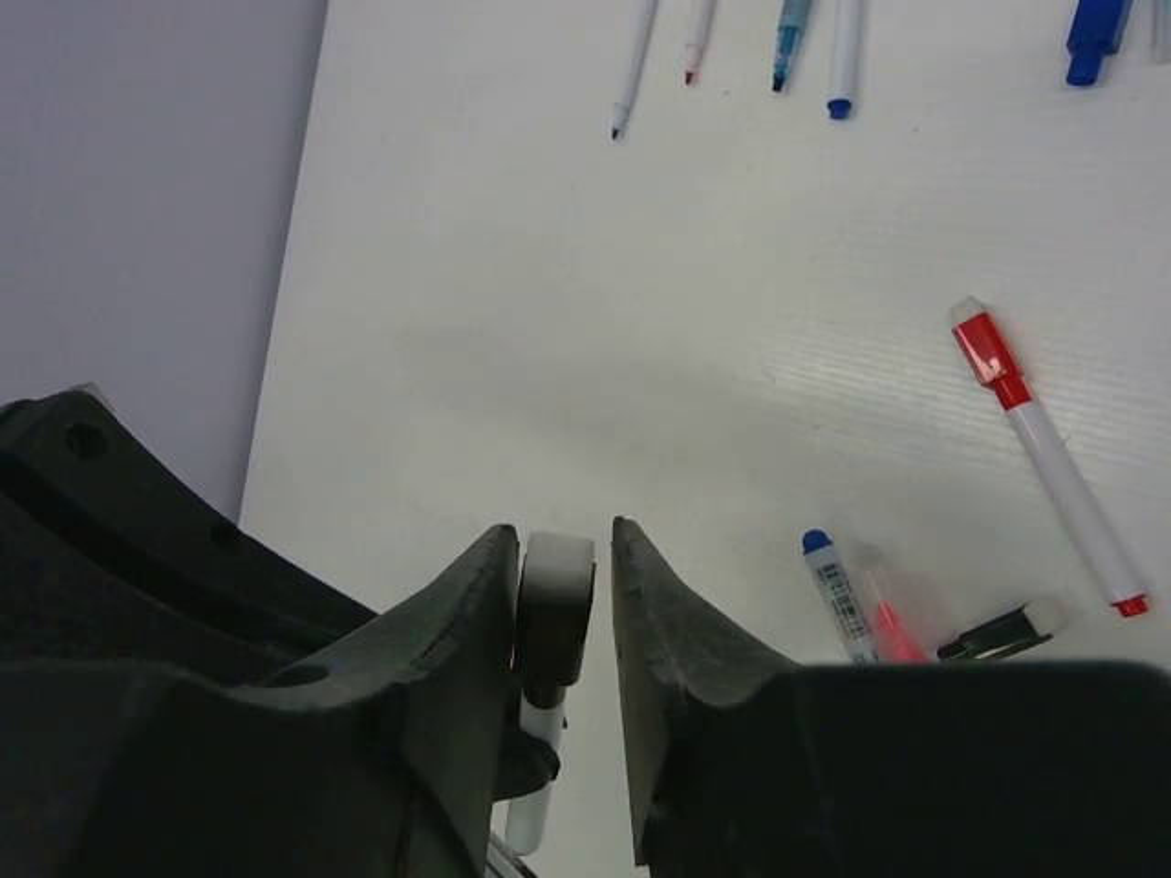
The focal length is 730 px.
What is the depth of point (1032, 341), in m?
0.240
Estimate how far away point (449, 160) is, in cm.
49.6
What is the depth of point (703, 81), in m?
0.346
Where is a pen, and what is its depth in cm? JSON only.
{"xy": [985, 348], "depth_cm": 24.0}
